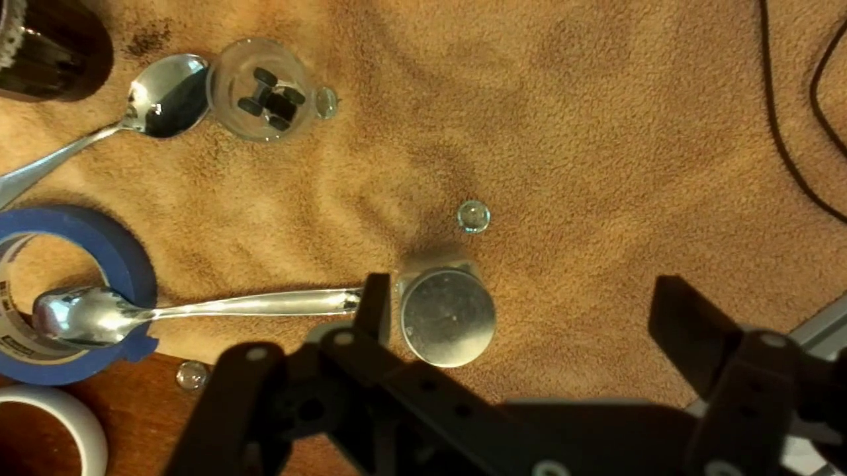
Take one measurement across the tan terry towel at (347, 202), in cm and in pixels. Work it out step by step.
Real span ≈ 50.2 cm
Edge pixels: (18, 202), (809, 202)
Span in pixels = 809 - 18 = 791 px
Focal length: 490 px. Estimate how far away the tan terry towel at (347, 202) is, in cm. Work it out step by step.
Distance = focal length × real span / span in pixels = 490 × 50.2 / 791 = 31.1 cm
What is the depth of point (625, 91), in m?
0.307
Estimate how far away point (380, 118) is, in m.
0.302
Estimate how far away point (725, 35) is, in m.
0.303
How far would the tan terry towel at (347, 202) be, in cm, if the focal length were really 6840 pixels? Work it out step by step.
Distance = focal length × real span / span in pixels = 6840 × 50.2 / 791 = 434.1 cm
